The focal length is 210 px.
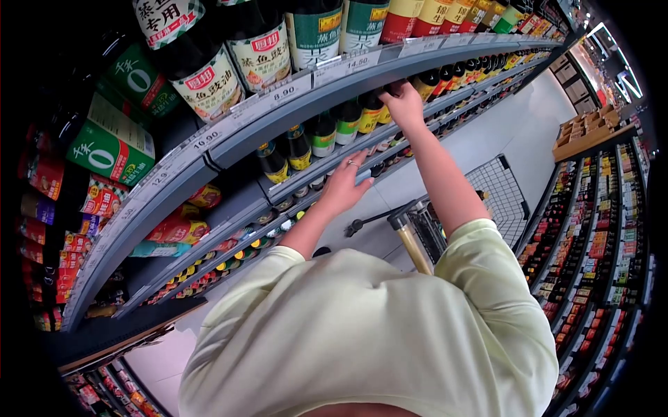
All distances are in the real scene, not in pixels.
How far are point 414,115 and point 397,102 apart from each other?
0.039 metres

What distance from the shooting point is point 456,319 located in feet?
0.569

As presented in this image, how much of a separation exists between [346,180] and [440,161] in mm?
179

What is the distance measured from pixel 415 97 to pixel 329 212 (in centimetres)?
26.7

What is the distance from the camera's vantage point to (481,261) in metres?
0.228

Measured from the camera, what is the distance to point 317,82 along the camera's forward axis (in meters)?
0.224

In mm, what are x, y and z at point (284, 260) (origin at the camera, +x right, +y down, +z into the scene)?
(-93, 93, 342)

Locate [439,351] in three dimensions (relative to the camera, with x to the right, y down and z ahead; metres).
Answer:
(0.091, 0.132, 0.143)

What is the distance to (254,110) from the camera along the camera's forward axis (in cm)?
20.7

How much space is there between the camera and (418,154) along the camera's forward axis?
0.334 meters

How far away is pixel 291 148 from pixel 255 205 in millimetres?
189

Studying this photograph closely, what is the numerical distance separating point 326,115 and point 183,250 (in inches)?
19.67

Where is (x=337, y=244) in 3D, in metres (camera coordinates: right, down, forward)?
(-0.010, 0.253, 1.365)

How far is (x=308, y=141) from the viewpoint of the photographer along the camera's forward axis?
43.9 cm

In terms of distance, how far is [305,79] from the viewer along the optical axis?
20.8 centimetres

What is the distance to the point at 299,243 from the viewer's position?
0.371m

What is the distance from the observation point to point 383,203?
1.442 m
